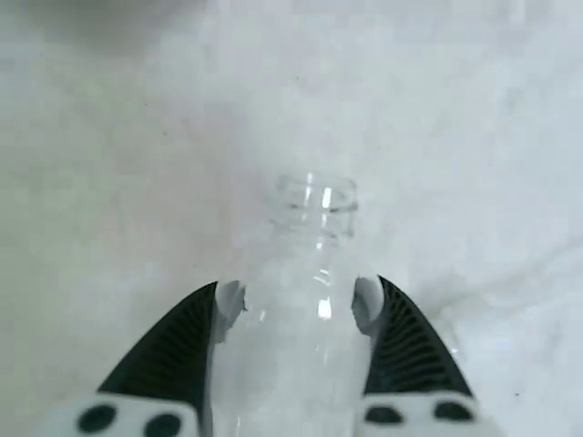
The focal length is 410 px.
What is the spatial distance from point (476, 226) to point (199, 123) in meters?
0.12

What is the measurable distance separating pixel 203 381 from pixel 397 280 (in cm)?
10.0

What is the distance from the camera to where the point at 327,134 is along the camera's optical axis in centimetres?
15.8

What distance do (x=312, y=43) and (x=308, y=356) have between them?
12.0 centimetres

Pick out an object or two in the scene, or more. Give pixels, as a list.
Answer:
- clear bottle [314, 215]

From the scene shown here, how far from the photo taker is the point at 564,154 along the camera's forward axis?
0.16 metres

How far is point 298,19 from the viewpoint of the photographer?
0.15 meters

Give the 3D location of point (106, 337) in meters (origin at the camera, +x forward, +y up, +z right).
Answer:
(0.170, -0.049, -0.080)

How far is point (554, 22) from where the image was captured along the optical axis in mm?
151

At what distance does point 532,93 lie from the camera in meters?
0.15

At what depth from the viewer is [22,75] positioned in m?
0.15

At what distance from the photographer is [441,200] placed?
16.2 cm

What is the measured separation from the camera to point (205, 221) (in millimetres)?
163

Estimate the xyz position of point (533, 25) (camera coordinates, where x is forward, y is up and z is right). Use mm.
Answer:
(151, 71, 86)

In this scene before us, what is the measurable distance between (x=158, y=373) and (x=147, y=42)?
122 millimetres
